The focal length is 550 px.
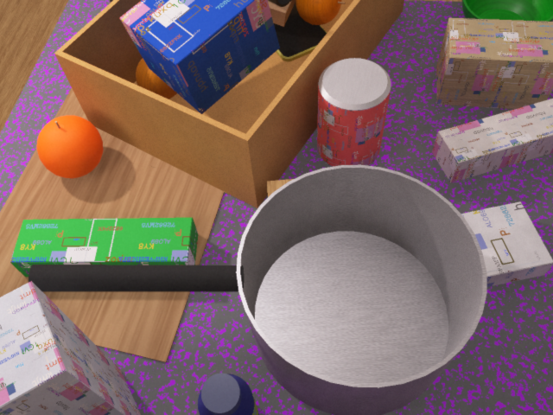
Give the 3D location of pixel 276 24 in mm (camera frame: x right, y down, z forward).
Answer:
(0, -256, 767)

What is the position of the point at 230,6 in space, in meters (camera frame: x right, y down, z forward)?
(-0.048, -0.207, 0.563)

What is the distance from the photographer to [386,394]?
0.423 m

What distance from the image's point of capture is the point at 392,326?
1.759 ft

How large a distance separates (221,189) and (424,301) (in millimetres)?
253

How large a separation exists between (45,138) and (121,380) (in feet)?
0.940

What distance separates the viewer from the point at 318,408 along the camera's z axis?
0.497m

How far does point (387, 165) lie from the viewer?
0.644m

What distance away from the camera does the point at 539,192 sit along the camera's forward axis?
0.614 meters

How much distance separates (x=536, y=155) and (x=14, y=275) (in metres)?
0.597

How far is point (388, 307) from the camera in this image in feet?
1.793

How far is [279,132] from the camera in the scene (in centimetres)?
57.8

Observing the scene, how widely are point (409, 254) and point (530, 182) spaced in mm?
167

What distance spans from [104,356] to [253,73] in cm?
41.9

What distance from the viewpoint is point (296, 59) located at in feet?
2.426

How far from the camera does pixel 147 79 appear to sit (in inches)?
26.20

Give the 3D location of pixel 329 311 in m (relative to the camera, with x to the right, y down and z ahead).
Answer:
(0.053, 0.103, 0.547)

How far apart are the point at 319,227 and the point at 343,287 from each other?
68 millimetres
